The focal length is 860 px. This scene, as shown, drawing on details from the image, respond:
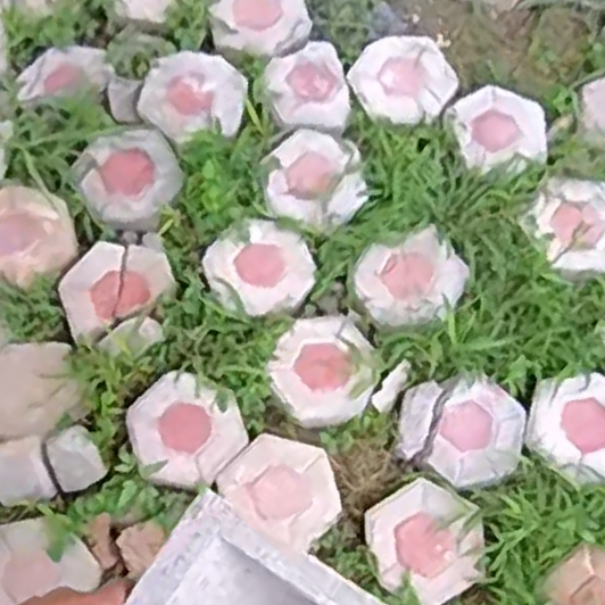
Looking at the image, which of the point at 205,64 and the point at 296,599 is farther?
the point at 205,64

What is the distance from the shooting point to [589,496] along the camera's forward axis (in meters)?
1.422

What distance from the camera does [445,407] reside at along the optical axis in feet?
4.931

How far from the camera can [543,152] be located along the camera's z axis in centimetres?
171.5

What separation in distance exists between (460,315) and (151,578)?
1.146 metres

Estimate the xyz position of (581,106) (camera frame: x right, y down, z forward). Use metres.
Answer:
(0.541, -0.371, 1.747)

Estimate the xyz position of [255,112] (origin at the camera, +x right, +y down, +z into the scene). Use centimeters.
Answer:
(-9.4, -36.6, 176.4)

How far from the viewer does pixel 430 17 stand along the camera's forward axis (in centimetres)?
189.7

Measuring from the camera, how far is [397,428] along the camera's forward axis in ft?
4.981

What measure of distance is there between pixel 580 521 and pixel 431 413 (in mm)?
308

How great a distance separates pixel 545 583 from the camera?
1382 mm

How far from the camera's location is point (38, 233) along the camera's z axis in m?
1.629

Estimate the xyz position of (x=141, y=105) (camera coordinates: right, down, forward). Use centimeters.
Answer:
(-31.7, -38.0, 176.2)

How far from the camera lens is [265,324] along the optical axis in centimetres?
158.3

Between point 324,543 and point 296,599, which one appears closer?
point 296,599

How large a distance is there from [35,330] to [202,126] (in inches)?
20.39

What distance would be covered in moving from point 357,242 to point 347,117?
27.0 centimetres

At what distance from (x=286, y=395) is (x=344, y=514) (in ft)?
0.768

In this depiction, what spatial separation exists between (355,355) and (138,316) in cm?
40.7

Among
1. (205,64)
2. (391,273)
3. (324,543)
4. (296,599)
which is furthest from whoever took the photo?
(205,64)

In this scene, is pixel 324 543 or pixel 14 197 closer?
pixel 324 543

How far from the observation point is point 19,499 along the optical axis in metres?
1.458

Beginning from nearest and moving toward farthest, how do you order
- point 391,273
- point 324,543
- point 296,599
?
point 296,599
point 324,543
point 391,273
